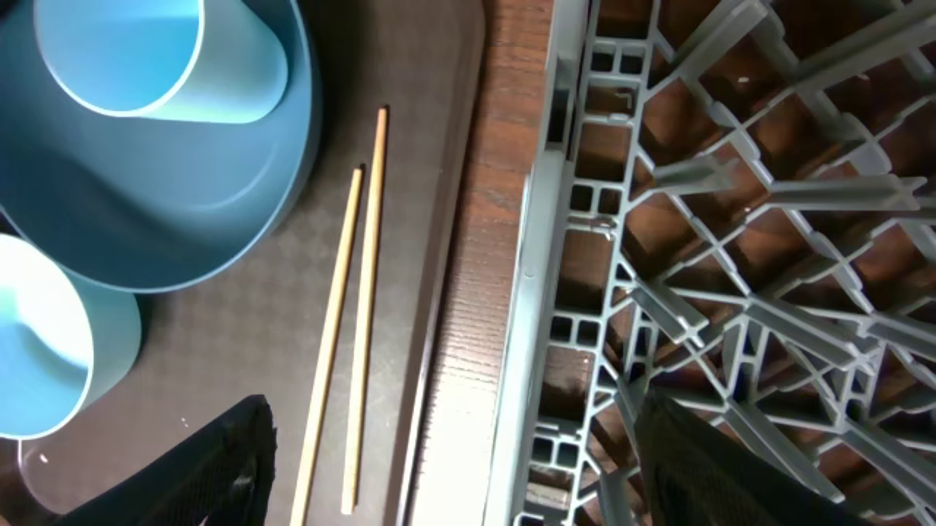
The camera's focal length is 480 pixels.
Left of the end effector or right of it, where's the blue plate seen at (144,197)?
Should be left.
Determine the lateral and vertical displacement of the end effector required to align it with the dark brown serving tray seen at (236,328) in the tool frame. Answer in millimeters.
Move the gripper 142 mm to the left and 88 mm down.
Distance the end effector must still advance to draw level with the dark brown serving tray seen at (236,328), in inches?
That'd be 6.9 in.
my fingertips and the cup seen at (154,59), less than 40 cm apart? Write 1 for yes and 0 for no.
1
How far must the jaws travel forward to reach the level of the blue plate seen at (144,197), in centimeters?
20.5 cm from the fingertips.
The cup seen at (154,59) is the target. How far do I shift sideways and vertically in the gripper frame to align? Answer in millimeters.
The alignment correction needed for the cup seen at (154,59) in gripper coordinates is 153 mm to the left and 65 mm up.
